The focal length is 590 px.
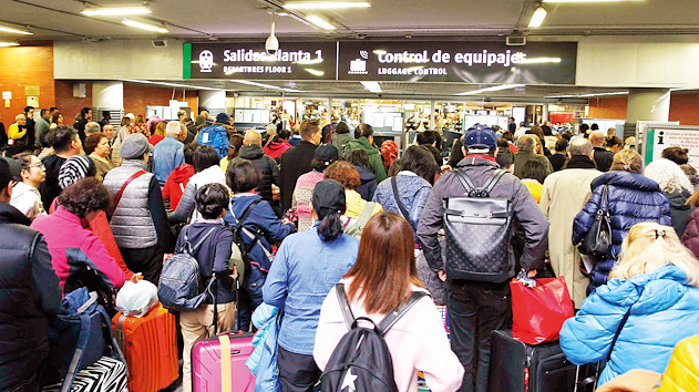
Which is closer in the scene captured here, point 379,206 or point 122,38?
point 379,206

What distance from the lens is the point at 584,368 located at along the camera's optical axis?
3.89 m

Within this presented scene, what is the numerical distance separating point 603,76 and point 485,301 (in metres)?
6.76

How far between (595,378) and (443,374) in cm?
174

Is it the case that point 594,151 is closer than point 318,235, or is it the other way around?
point 318,235

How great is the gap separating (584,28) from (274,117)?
772 centimetres

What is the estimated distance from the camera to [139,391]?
157 inches

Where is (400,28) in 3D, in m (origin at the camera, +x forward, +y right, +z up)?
(9.13, 0.79, 2.60)

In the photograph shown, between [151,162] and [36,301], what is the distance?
4.76 meters

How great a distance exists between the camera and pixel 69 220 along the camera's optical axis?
3588 millimetres

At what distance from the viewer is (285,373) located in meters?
2.89

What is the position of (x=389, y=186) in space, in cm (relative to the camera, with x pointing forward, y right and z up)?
(470, 32, 7)

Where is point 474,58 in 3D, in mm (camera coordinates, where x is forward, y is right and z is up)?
(9387, 1991, 2194)

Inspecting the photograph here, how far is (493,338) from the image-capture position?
380cm

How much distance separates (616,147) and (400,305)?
21.7ft

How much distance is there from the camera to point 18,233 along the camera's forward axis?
260 cm

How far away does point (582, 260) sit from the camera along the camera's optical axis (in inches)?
179

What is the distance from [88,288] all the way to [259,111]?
1209 centimetres

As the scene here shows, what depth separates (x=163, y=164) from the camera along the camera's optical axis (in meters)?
6.56

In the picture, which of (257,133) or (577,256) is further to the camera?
(257,133)

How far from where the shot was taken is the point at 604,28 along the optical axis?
8.59m

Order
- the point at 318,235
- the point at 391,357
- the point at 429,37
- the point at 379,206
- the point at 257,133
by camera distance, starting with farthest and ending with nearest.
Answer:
the point at 429,37
the point at 257,133
the point at 379,206
the point at 318,235
the point at 391,357

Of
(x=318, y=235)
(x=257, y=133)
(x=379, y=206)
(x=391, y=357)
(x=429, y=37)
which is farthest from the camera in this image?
(x=429, y=37)
